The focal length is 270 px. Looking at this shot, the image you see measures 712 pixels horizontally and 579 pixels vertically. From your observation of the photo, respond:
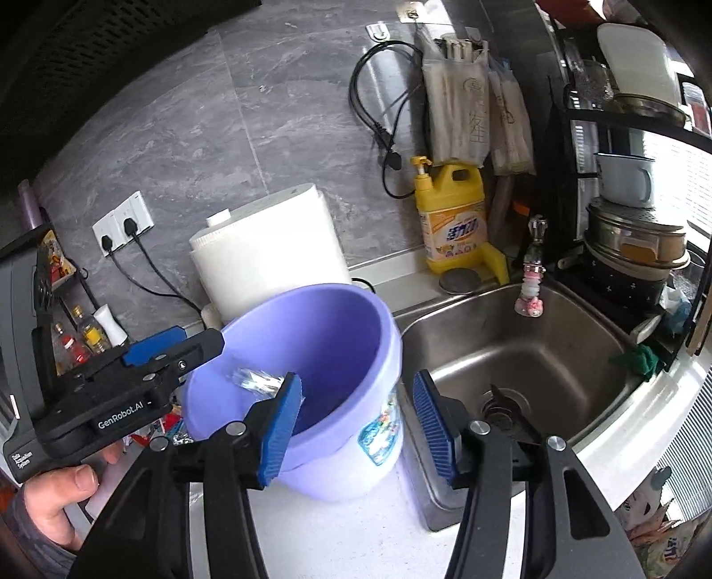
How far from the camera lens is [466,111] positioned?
37.2 cm

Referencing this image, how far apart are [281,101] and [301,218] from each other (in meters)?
0.298

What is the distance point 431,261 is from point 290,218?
1.094 feet

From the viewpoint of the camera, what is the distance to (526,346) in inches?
19.51

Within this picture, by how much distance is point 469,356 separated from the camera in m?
0.530

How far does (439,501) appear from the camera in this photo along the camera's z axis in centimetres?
21.2

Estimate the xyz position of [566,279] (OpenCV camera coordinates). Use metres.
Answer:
(0.397, -0.049, 0.402)

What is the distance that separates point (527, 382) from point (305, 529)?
0.468 metres

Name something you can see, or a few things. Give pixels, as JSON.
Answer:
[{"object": "foil snack bag", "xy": [258, 380]}]

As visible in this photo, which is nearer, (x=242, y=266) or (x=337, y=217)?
(x=242, y=266)

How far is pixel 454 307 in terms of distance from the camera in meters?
0.479

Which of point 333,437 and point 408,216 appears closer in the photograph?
point 333,437

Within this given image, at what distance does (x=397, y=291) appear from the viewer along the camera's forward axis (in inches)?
21.60

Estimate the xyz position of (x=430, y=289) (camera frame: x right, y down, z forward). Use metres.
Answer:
(0.147, -0.032, 0.525)

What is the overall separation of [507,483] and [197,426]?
0.650 ft

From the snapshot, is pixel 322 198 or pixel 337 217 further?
pixel 337 217

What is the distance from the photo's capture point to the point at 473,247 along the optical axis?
0.516m

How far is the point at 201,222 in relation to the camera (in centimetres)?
47.2
